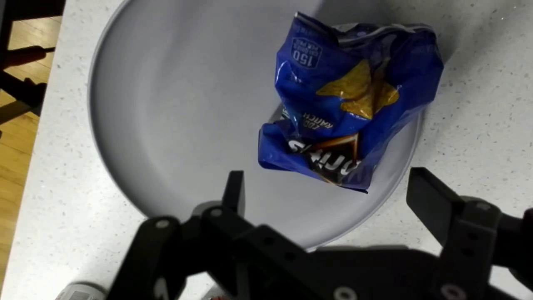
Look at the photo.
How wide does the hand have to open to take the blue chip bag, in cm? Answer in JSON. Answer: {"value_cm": 9.9}
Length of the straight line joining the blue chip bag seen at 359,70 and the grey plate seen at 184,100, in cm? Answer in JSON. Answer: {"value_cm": 14.4}
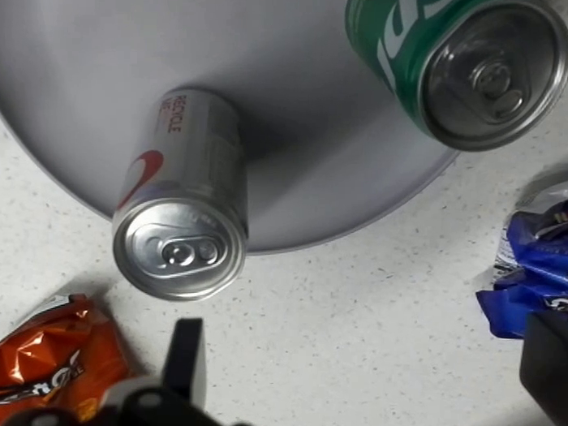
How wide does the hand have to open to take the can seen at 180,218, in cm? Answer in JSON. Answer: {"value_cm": 5.1}
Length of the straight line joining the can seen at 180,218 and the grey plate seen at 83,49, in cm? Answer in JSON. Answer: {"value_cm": 12.3}
